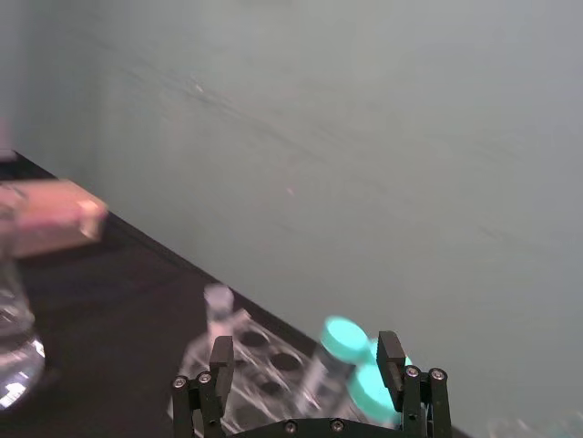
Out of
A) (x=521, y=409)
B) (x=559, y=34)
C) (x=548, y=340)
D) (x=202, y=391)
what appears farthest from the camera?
(x=521, y=409)

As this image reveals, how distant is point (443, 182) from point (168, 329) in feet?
1.764

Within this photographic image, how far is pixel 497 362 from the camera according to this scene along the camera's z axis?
684 millimetres

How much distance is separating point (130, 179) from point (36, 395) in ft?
2.684

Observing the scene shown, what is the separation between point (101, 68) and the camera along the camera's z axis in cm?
97.9

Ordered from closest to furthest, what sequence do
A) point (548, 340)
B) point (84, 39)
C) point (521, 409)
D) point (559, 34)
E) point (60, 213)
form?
point (60, 213) < point (559, 34) < point (548, 340) < point (521, 409) < point (84, 39)

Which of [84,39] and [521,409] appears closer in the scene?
[521,409]

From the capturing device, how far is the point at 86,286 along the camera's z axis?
404 millimetres

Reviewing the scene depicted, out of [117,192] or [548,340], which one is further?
[117,192]

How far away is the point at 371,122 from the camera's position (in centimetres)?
71.0

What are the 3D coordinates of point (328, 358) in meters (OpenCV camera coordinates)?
(0.029, 0.103, 0.266)

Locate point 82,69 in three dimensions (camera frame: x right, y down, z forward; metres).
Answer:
(-0.590, -0.426, 1.011)

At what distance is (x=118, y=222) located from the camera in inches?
21.57

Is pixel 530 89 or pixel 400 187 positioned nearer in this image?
pixel 530 89

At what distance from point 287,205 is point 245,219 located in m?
0.121

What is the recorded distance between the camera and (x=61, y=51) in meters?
1.034

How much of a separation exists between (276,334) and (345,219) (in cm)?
38.5

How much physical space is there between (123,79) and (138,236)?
0.620 meters

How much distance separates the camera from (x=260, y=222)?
865 millimetres

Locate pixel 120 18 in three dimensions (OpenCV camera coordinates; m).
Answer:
(-0.438, -0.520, 0.920)

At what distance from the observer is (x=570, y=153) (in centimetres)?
57.3

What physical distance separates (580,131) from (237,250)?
72.2cm

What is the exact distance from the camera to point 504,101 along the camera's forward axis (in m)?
0.603
